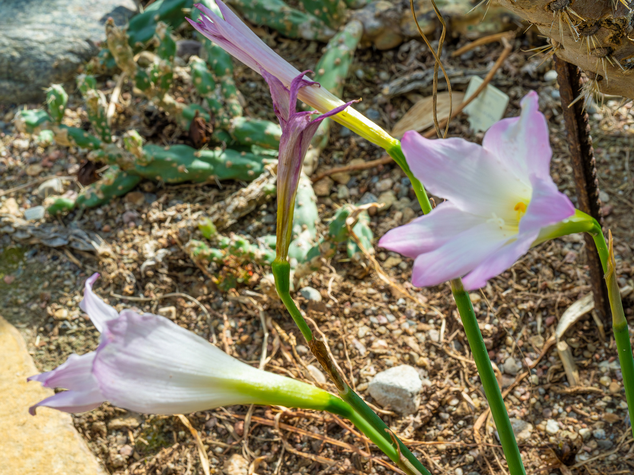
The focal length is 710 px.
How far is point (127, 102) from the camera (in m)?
0.873
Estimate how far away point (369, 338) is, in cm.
61.9
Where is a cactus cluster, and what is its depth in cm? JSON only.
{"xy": [298, 247], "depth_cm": 65.2}
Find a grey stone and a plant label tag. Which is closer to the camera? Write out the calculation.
Grey stone: at (397, 389), depth ≈ 55.9 cm
Plant label tag: at (484, 105), depth ≈ 74.1 cm
Compare the depths: 55.9 < 74.1
Answer: grey stone
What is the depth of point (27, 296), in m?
0.694
